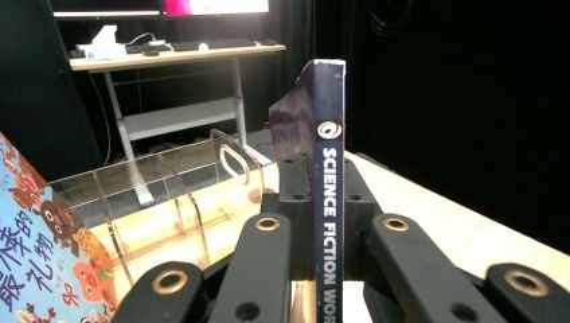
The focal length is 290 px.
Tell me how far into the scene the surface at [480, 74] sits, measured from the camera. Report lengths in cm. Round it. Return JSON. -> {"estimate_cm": 111}
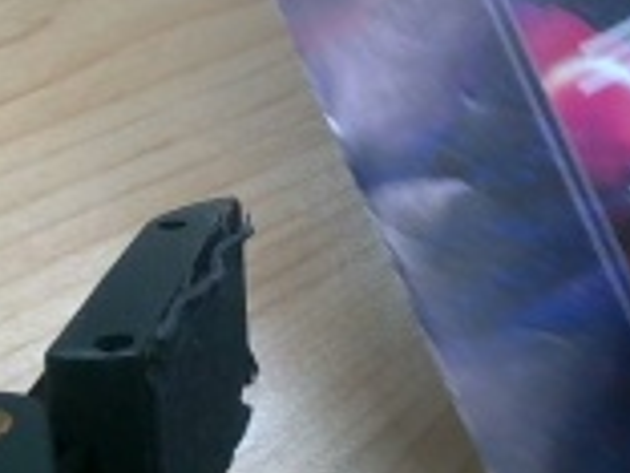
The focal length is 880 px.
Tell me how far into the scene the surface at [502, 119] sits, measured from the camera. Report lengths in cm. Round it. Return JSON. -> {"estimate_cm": 11}
